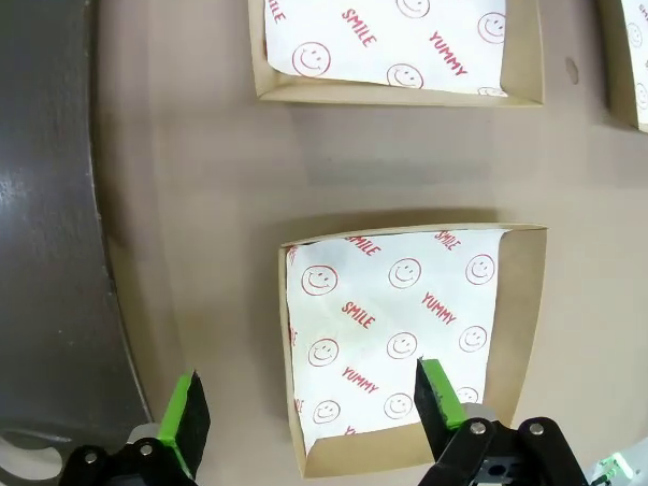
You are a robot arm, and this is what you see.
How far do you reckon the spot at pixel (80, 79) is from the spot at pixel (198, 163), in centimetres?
7.9 centimeters
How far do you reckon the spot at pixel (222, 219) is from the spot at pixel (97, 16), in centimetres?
12.8 centimeters
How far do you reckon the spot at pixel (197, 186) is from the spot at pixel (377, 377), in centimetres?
14.6 centimeters
